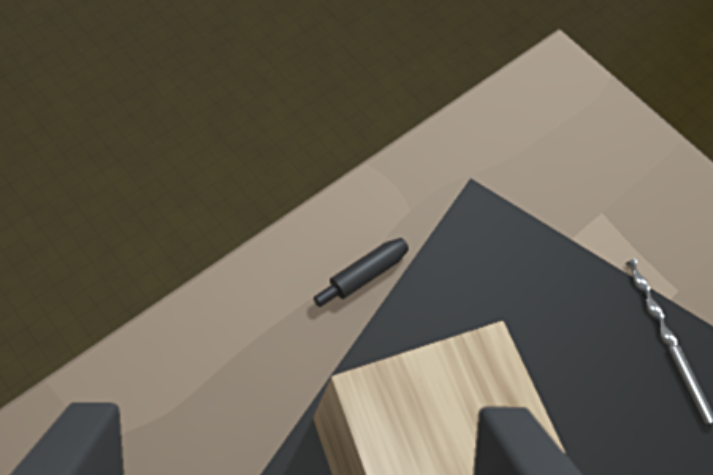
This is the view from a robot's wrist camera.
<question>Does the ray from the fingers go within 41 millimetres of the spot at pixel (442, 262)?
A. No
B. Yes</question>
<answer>A</answer>
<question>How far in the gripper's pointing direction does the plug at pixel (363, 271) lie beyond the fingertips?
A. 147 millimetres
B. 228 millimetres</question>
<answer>A</answer>
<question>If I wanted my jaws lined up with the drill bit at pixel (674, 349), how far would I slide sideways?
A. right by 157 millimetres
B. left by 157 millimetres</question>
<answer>A</answer>
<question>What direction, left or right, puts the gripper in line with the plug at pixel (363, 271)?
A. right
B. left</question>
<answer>A</answer>
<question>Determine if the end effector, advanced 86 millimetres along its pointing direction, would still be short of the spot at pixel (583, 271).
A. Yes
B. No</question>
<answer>A</answer>
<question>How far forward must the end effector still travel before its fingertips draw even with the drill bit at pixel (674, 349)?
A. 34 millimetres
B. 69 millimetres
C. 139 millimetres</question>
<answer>C</answer>
